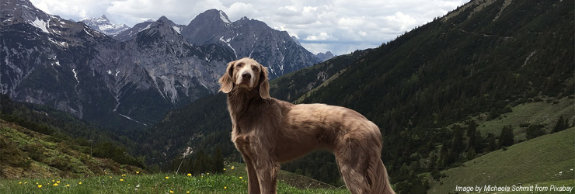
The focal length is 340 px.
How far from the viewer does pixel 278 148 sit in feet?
24.5

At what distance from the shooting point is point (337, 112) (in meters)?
7.17

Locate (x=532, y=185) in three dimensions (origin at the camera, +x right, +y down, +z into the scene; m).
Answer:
(15.11, 5.48, 20.86)

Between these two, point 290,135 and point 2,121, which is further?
point 2,121

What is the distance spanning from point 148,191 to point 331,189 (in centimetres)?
820

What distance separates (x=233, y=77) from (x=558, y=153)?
94.1m

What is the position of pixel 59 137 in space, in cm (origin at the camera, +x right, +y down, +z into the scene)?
(-2604, 466, 3866)

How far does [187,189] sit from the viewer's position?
9.98 meters

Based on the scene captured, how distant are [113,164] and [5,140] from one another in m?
7.10

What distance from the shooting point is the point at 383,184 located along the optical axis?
23.2 feet

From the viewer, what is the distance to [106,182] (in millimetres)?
10602

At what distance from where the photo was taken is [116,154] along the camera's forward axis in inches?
1444

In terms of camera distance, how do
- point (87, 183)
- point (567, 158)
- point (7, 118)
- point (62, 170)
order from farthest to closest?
point (567, 158), point (7, 118), point (62, 170), point (87, 183)

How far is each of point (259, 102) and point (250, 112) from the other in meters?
0.32

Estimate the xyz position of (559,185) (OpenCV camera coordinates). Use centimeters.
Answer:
(1417, 460, 1766)

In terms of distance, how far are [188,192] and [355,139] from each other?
16.4 feet

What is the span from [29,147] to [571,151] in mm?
95185

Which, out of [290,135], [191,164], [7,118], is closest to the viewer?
[290,135]

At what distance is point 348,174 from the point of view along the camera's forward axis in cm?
678

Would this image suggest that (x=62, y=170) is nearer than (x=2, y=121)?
Yes

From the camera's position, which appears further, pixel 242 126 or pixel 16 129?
pixel 16 129

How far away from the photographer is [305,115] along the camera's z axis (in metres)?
7.42

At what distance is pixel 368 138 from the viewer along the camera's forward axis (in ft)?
22.3
